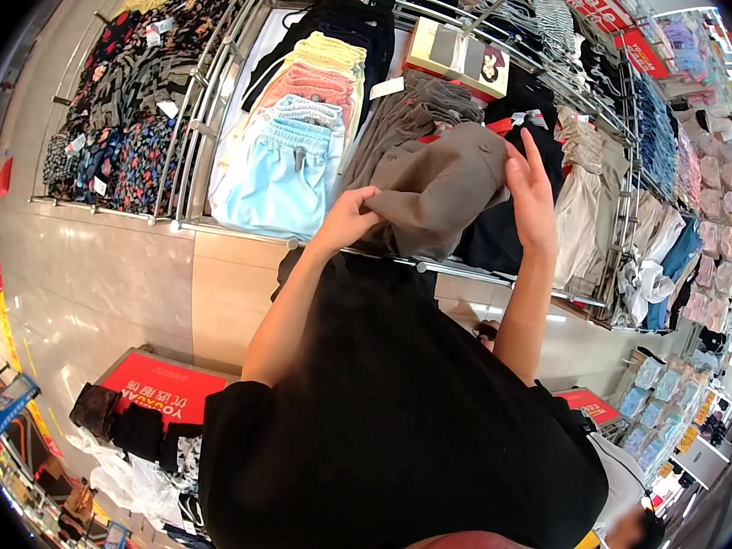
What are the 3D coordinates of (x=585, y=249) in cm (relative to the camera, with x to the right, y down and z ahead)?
(82.0, -9.5, 81.6)

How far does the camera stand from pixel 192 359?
4.466 ft

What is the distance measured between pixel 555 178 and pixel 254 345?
2.612ft

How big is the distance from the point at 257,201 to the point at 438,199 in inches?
16.12

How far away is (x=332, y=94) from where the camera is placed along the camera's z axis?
52.4cm

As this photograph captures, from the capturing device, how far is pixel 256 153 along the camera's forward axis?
0.561m

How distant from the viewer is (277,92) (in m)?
0.511

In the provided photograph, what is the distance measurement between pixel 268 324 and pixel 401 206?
253 mm

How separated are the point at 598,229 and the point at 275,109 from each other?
1151mm

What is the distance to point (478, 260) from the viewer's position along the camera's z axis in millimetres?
743

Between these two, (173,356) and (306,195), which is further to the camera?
(173,356)

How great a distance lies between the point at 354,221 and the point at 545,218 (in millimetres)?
262

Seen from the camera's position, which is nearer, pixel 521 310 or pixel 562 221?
pixel 521 310

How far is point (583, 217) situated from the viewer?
752 millimetres

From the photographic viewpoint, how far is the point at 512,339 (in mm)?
364

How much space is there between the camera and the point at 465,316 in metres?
1.615

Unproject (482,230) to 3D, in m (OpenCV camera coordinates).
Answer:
(0.305, -0.117, 0.690)

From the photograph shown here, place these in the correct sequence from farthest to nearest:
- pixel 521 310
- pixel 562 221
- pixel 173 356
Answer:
pixel 173 356
pixel 562 221
pixel 521 310

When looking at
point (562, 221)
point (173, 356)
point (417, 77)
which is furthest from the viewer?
point (173, 356)

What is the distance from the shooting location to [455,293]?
168.3 centimetres

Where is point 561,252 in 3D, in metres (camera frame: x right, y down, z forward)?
(0.671, -0.077, 0.794)

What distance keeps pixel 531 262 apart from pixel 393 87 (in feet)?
1.708
